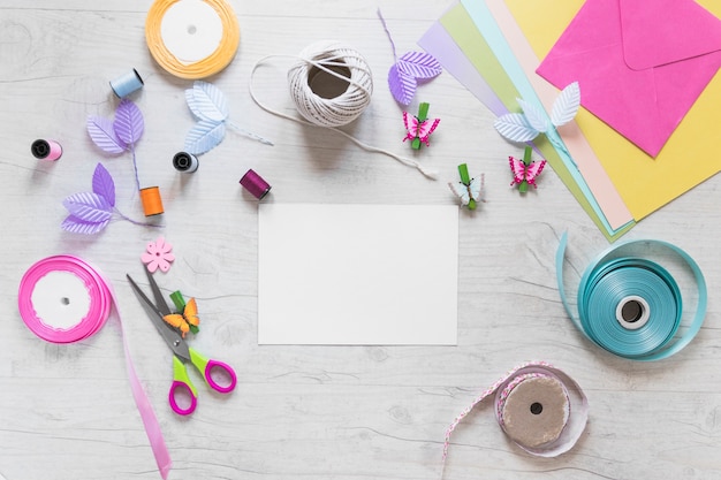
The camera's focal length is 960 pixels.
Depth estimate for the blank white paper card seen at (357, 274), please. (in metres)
0.832 m

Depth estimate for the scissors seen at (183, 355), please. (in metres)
0.827 m

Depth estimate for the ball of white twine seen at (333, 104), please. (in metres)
0.783 m

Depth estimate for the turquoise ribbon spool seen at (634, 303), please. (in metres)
0.845 m

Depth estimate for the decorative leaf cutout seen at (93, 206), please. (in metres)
0.822 m

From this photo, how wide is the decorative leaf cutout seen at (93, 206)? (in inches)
2.2 in

